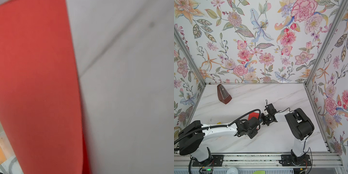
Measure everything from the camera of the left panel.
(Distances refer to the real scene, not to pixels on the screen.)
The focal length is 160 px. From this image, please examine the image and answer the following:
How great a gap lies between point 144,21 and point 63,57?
29mm

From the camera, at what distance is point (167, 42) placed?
0.034 m

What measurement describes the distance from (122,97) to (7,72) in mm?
71

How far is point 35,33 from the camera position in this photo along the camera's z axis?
6.2 centimetres

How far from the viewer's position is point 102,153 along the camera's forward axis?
0.065 metres

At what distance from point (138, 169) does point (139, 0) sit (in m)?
0.047

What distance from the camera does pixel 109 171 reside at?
67 mm

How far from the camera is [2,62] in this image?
0.291ft

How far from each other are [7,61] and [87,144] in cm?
5.8

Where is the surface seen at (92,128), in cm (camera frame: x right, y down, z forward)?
(0.2, 1.6, 6.3)

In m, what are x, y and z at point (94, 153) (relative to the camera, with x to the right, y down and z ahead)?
(0.003, 0.028, 0.070)

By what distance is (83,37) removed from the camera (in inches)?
1.92

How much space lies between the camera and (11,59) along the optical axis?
0.081 meters

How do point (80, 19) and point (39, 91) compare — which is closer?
point (80, 19)

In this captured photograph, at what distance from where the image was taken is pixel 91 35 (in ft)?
0.152

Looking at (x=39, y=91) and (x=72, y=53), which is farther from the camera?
(x=39, y=91)

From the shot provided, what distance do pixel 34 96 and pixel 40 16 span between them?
3.8cm

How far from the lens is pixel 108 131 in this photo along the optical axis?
57 millimetres

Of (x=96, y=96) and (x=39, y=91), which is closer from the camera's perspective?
(x=96, y=96)

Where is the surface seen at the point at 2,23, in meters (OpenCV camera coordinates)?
(-0.039, -0.027, 0.074)

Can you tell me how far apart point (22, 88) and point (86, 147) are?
0.146ft
